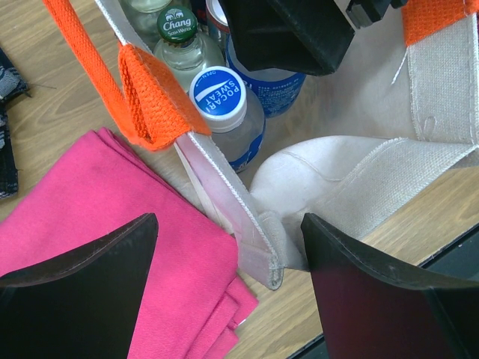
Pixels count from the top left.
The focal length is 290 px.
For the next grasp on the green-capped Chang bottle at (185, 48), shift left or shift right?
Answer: left
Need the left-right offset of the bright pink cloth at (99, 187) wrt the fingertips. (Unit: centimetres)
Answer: 14.6 to the left
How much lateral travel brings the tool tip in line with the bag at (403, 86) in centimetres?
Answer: 9.1 to the right
